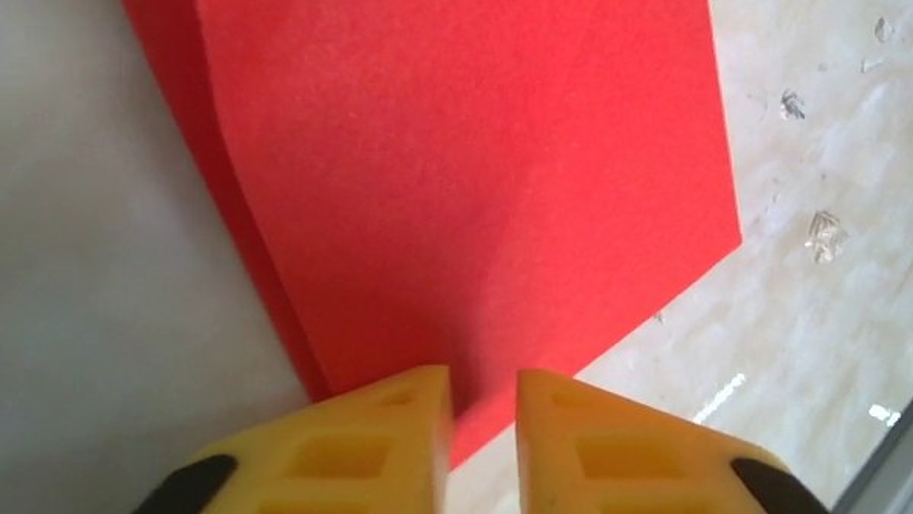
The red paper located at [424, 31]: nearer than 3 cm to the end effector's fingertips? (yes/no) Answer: no
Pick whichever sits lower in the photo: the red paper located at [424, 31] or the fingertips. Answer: the fingertips
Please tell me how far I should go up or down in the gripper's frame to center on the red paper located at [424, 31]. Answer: up: 5.4 cm
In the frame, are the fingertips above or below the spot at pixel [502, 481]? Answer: above
